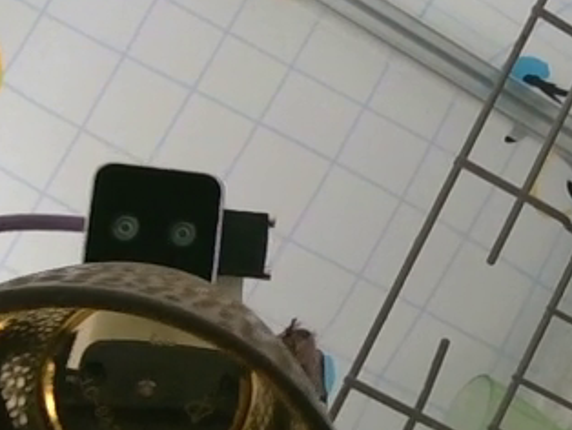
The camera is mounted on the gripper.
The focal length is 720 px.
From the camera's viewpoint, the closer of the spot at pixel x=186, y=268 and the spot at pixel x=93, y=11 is the spot at pixel x=186, y=268.
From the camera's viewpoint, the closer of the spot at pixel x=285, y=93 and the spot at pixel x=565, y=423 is the spot at pixel x=565, y=423.
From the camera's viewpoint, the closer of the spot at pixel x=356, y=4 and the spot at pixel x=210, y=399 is the spot at pixel x=210, y=399.
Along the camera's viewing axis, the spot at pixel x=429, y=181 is 0.757 m out.
